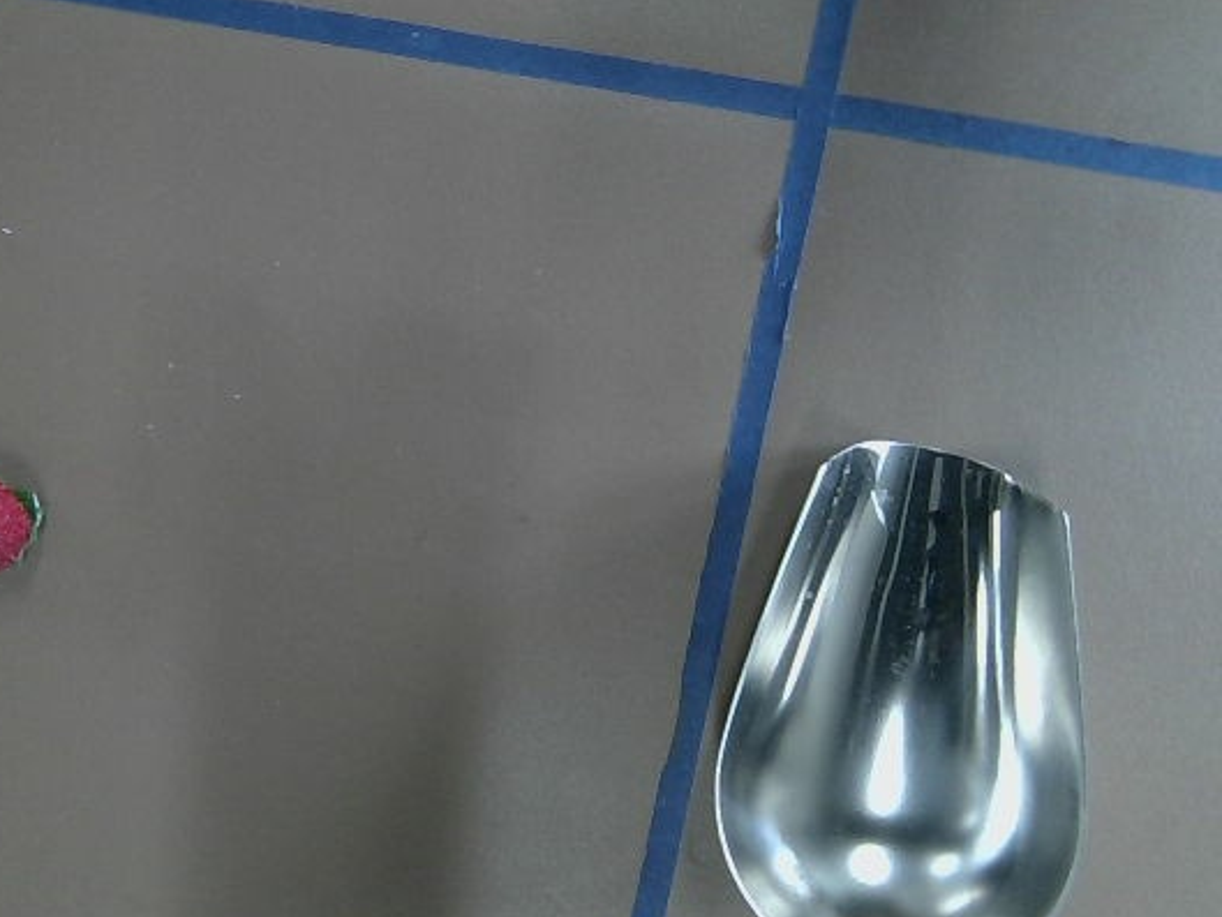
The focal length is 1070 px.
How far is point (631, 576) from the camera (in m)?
0.33
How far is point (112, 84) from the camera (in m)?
0.33
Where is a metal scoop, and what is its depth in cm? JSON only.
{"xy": [902, 786], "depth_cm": 30.2}
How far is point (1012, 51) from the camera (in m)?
0.31
